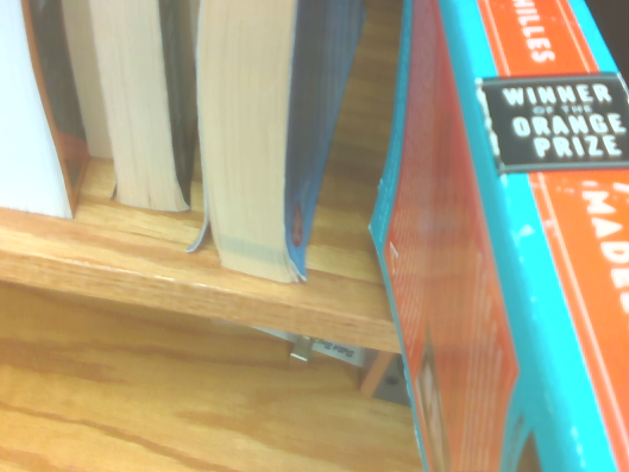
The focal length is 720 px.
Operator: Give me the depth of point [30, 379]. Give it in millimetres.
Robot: Depth: 603 mm.
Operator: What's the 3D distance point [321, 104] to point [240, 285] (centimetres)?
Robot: Roughly 7.9 cm.
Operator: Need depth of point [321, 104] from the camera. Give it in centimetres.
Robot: 28.7 cm, roughly.
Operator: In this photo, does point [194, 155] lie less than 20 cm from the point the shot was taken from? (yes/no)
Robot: No.
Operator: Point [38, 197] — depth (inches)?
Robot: It's roughly 10.5 in from the lens.
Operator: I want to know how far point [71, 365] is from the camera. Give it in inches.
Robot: 24.4 in from the camera.
